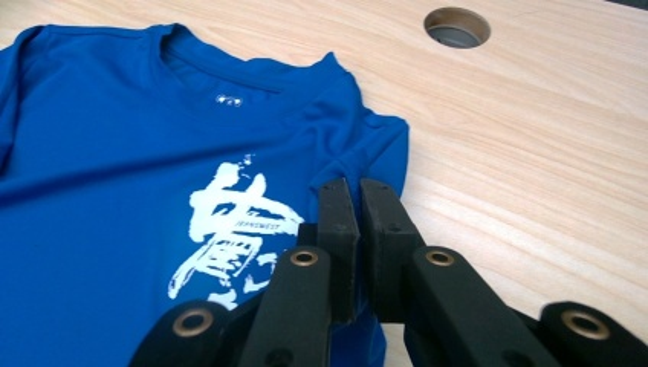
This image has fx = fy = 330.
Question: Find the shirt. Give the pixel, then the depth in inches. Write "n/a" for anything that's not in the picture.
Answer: x=115, y=153, 7.8 inches

